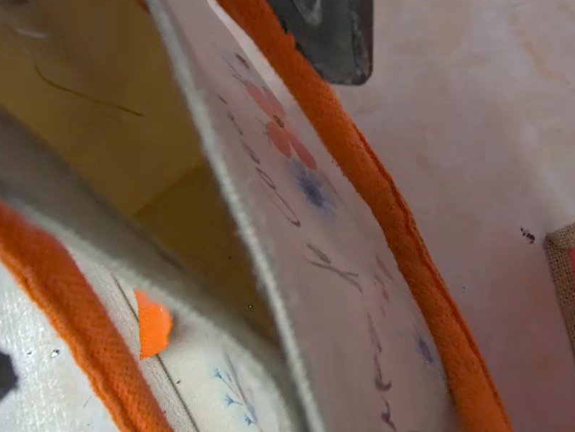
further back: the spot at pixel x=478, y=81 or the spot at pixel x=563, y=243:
The spot at pixel x=478, y=81.
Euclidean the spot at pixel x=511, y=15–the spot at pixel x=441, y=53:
7.3 centimeters.
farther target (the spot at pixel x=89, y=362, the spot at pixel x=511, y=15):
The spot at pixel x=511, y=15.
